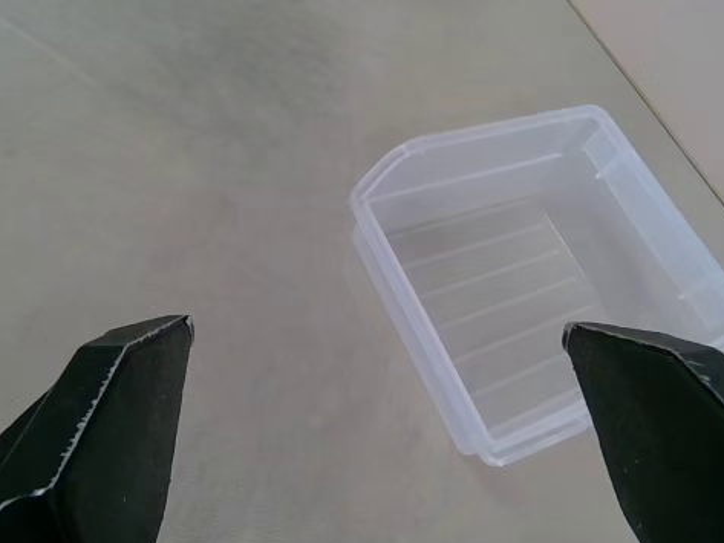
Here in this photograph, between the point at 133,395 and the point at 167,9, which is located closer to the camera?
the point at 133,395

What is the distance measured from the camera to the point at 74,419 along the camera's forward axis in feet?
0.207

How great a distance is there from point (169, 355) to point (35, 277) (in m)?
0.131

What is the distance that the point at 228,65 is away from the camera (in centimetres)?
27.3

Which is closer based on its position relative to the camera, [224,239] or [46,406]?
[46,406]

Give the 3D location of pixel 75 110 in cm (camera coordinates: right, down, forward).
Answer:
(-11.4, -6.4, 23.3)

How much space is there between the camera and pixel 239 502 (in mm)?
185

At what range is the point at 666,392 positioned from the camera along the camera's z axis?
78 mm

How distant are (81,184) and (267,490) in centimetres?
13.0

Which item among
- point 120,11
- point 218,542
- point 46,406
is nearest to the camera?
point 46,406

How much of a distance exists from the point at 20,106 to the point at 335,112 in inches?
5.23

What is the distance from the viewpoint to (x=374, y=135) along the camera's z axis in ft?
0.932

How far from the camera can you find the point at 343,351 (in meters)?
0.224

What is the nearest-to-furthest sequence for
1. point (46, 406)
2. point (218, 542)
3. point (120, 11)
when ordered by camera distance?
point (46, 406) → point (218, 542) → point (120, 11)

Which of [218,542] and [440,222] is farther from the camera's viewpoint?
[440,222]

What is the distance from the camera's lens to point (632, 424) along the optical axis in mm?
86

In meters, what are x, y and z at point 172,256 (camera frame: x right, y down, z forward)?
(-0.070, -0.006, 0.218)

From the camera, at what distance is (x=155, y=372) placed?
0.281 ft

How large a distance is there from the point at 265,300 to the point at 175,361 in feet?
0.411

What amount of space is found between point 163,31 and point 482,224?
17.1 cm

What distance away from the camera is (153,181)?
230 mm

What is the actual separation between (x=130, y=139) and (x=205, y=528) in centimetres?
14.9

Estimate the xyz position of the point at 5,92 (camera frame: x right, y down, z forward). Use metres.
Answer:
(-0.139, -0.070, 0.227)
